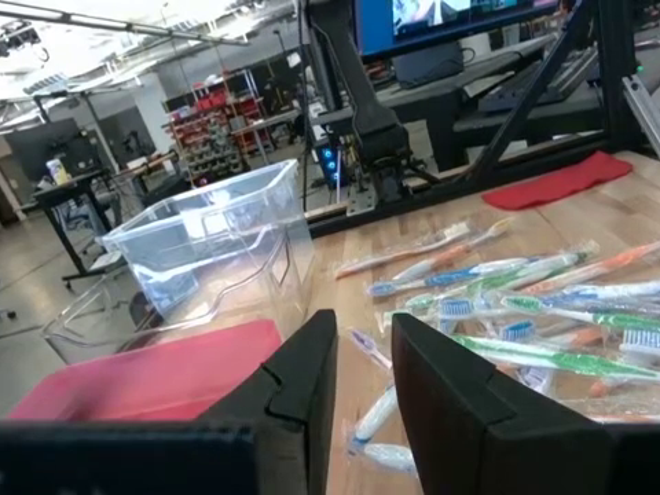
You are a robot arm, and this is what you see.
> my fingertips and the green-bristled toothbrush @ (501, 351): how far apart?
The separation between the fingertips and the green-bristled toothbrush @ (501, 351) measures 0.22 m.
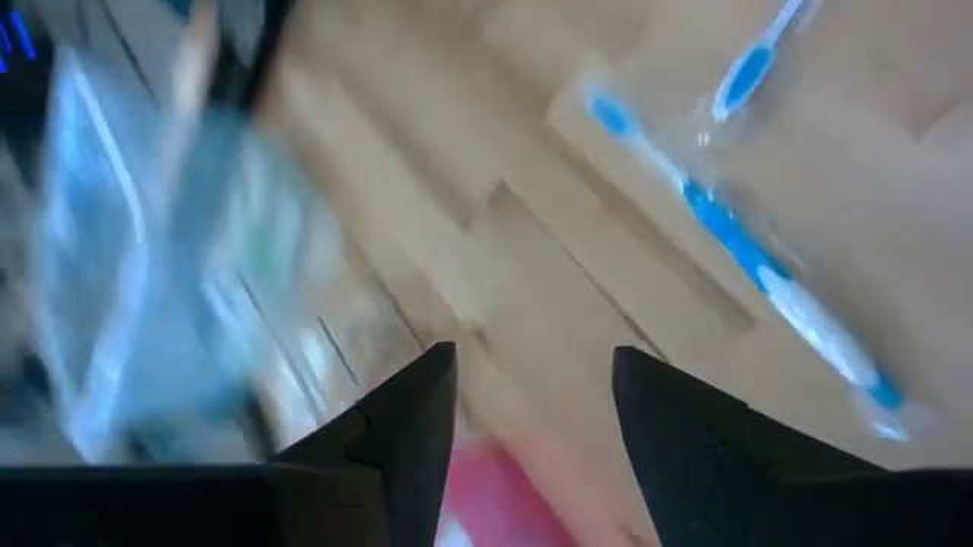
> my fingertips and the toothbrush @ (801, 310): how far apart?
The separation between the fingertips and the toothbrush @ (801, 310) measures 0.15 m.
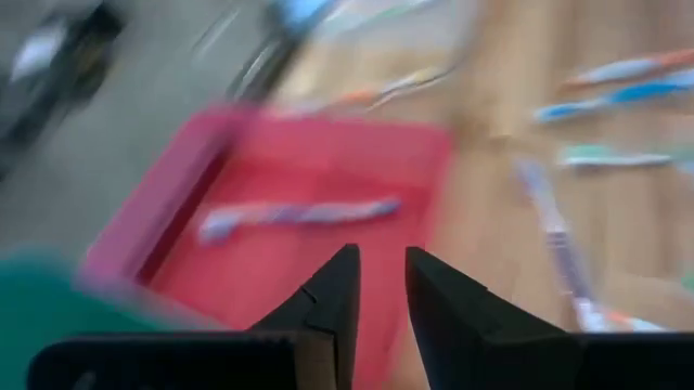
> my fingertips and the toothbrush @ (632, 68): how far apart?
The separation between the fingertips and the toothbrush @ (632, 68) measures 0.36 m.
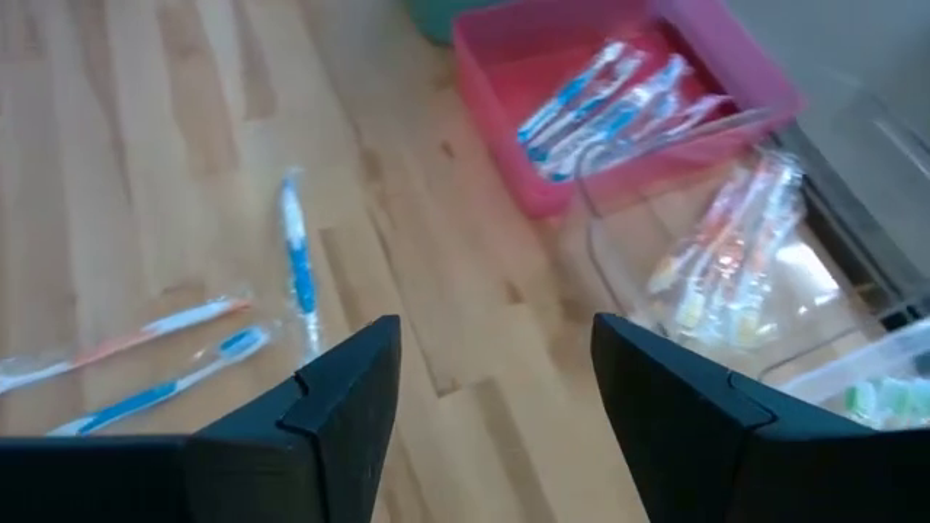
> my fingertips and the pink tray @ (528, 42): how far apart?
The separation between the fingertips and the pink tray @ (528, 42) measures 0.42 m.
